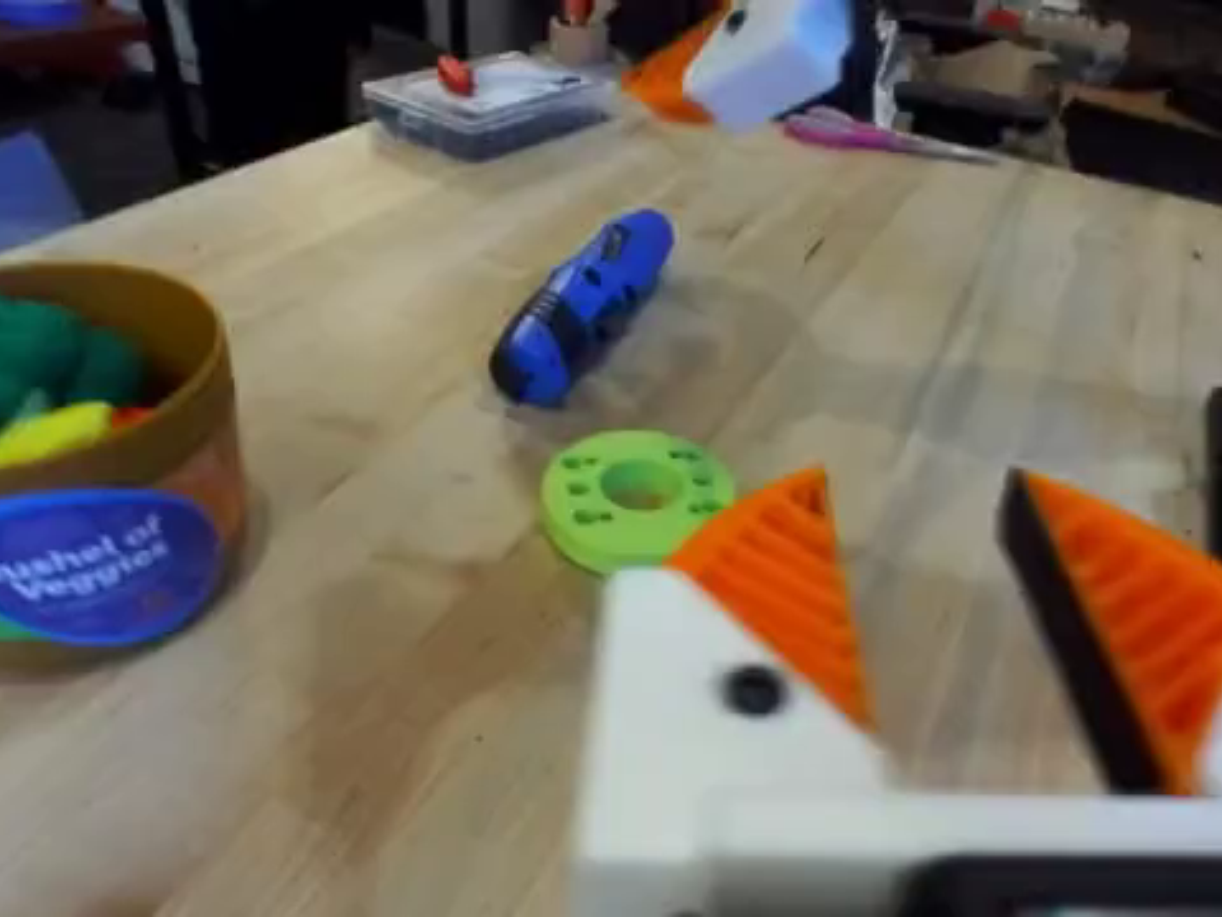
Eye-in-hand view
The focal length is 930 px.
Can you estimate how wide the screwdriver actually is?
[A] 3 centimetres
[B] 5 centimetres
B
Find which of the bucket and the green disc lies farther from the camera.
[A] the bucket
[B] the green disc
B
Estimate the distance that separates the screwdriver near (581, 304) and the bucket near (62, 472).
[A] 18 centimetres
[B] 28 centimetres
B
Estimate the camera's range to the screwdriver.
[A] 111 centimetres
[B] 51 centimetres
B
